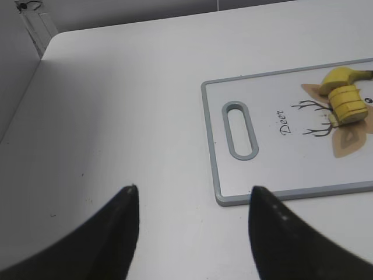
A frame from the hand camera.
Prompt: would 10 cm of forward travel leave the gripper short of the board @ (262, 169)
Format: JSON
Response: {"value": true}

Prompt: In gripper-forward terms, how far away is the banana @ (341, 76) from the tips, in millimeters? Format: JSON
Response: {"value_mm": 320}

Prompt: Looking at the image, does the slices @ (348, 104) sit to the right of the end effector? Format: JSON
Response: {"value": true}

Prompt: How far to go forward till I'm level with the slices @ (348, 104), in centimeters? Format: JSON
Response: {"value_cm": 27.3}

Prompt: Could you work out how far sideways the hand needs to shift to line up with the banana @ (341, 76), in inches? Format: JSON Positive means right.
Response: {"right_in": 8.6}

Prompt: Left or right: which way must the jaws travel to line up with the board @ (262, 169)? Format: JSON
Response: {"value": "right"}

